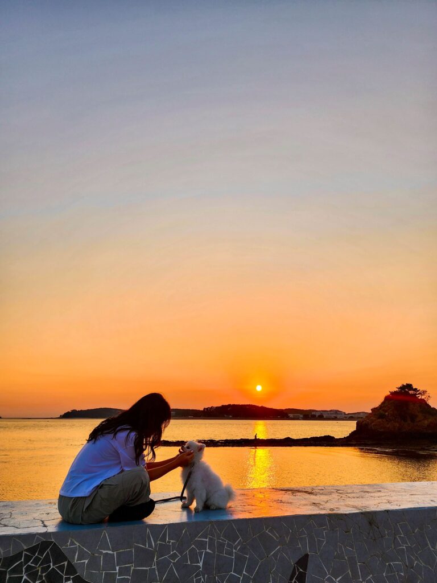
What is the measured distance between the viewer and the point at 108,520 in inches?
161

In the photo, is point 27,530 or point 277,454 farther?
point 277,454

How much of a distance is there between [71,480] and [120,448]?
0.45 m

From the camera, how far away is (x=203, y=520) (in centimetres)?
410

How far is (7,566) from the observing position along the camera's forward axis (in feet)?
11.7

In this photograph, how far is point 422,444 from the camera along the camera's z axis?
71062mm

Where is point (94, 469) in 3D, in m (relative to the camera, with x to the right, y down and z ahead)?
(-1.01, 1.45, 4.07)

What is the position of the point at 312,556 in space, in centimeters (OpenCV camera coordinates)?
(82, 232, 439)

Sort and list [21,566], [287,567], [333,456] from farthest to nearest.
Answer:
[333,456], [287,567], [21,566]

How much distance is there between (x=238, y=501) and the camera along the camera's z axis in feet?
16.4

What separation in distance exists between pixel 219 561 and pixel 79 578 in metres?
1.11

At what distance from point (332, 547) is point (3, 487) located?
3894 centimetres

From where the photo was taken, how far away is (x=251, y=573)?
13.7ft

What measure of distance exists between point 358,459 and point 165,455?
22489 mm

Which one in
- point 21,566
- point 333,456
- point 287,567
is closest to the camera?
point 21,566

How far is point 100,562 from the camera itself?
3.77 metres

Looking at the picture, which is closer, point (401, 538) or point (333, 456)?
point (401, 538)

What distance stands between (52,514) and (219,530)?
4.69ft

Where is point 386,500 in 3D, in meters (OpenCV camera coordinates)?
(1.74, 2.16, 5.20)

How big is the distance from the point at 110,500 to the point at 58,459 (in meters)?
57.7

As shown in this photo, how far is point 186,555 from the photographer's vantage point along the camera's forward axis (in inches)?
158

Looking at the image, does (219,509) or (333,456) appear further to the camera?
(333,456)

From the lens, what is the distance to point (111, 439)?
4.12 meters
